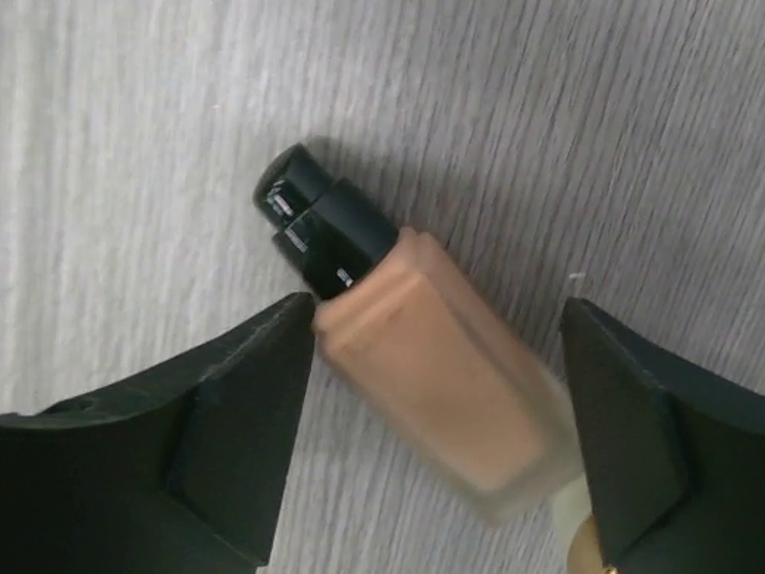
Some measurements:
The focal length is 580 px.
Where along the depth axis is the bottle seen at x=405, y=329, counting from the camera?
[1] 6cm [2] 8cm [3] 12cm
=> 3
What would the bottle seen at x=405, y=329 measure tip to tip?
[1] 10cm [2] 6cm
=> 1
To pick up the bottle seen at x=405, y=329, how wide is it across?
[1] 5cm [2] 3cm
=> 2
